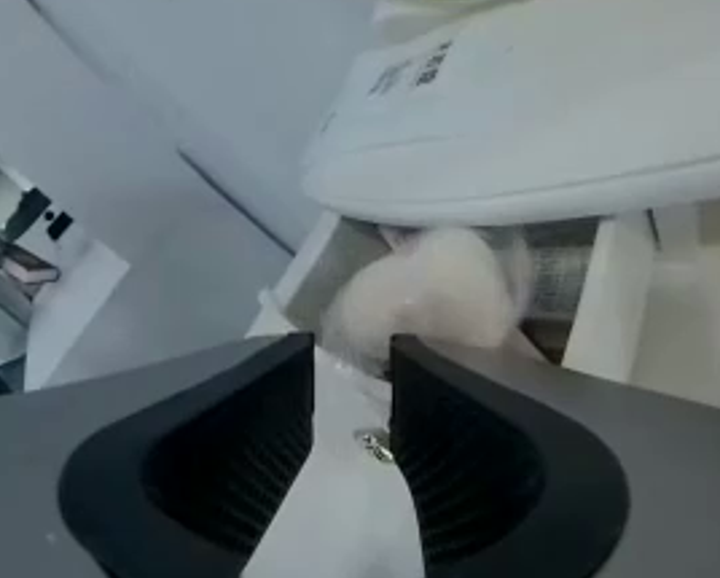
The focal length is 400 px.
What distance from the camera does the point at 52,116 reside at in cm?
60.9

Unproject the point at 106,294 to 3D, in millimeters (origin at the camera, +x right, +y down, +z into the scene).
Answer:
(-511, 39, 780)

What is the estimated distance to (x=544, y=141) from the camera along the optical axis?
122 mm

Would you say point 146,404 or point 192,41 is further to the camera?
point 192,41

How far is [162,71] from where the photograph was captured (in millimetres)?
503

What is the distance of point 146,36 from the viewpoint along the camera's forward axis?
441 millimetres

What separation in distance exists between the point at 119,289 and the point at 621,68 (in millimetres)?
885

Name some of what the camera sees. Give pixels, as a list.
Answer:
- pale puff (417, 283)

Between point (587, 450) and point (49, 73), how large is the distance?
2.944 ft

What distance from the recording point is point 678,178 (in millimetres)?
88

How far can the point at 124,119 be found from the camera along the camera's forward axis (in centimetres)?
69.0

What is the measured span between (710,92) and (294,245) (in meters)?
0.902

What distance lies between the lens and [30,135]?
1.958ft

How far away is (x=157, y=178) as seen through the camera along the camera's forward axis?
2.505ft

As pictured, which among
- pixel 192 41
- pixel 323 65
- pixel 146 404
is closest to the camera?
pixel 146 404

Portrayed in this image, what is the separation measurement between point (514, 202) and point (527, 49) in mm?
81

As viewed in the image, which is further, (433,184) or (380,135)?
(380,135)

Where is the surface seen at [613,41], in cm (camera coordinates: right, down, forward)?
(9.7, -8.4, 11.7)
